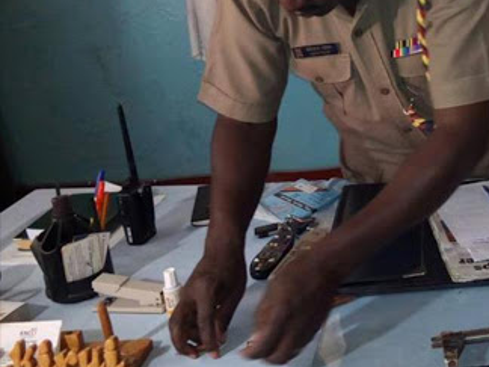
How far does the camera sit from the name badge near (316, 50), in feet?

5.9

